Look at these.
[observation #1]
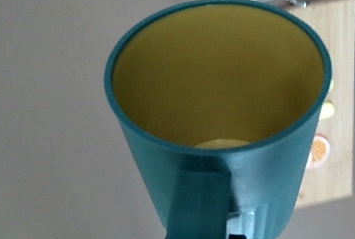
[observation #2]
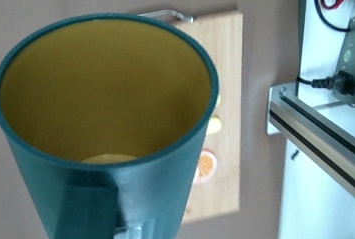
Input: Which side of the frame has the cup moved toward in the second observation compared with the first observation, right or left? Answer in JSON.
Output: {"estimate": "left"}
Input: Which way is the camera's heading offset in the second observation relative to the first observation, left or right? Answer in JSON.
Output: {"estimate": "right"}
